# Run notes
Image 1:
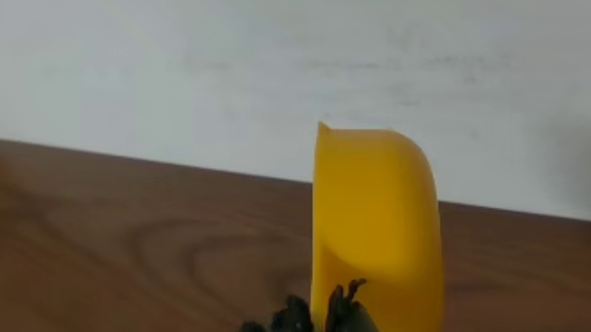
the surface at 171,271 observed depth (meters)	0.548
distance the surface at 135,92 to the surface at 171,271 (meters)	0.184
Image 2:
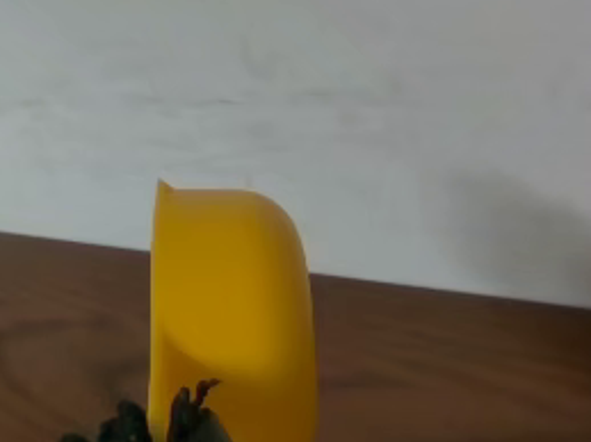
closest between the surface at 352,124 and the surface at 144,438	surface at 144,438
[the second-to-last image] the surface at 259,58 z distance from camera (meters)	0.450
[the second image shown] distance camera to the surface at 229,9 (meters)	0.355
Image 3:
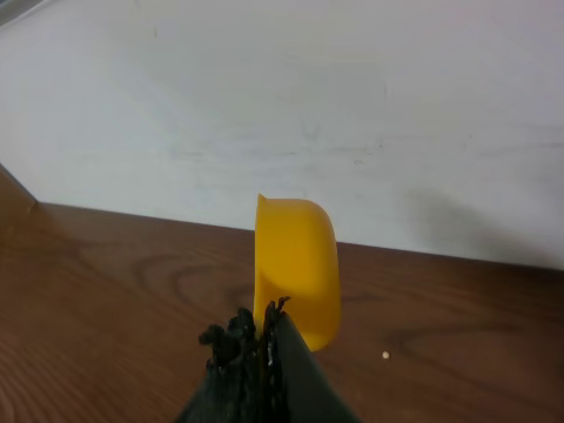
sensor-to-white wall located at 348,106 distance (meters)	0.336
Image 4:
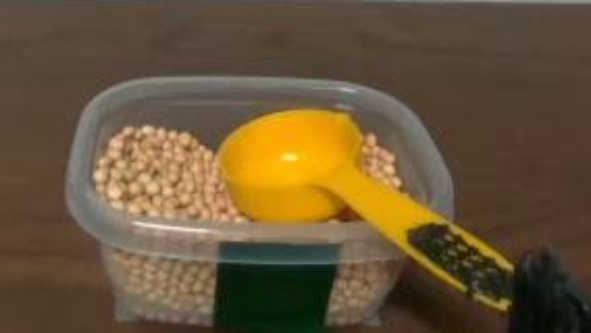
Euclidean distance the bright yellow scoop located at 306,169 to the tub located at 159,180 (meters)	0.066
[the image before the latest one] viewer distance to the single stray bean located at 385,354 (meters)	0.366
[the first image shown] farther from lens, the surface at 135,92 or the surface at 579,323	surface at 135,92
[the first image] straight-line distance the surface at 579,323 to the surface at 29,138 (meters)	0.764
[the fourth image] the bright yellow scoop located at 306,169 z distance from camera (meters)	0.295
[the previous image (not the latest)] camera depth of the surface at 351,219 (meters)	0.442
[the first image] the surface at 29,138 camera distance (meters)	0.857
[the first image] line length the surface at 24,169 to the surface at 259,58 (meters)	0.518
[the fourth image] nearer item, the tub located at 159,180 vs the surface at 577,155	tub located at 159,180
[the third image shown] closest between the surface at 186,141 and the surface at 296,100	surface at 296,100
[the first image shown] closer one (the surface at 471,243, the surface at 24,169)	surface at 471,243
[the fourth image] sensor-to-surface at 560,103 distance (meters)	0.488
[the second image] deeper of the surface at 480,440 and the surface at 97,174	surface at 97,174
